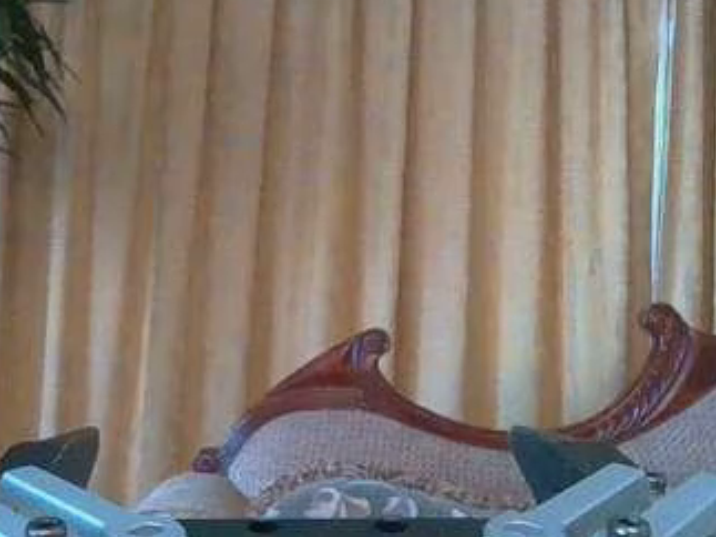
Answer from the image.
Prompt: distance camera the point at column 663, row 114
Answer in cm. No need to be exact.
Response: It's roughly 224 cm from the lens.

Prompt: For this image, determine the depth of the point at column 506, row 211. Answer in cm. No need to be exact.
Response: I'd estimate 225 cm.

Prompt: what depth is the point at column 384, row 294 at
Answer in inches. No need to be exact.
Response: Roughly 88 in from the viewpoint.

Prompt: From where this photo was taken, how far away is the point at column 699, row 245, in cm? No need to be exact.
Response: Somewhere near 224 cm.

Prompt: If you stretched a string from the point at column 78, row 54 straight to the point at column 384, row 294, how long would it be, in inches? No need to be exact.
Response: 40 in or so.

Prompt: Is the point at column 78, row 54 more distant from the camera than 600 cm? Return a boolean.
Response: False

